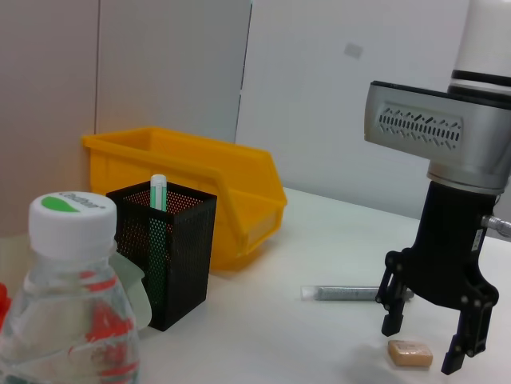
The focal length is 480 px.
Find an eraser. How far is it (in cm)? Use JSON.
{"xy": [410, 355], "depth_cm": 41.8}
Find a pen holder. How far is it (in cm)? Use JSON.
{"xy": [164, 252], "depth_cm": 40.2}
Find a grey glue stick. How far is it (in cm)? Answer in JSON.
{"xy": [351, 293], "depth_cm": 51.8}
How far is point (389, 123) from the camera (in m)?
0.338
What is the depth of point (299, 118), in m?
0.914
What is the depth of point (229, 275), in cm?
54.3
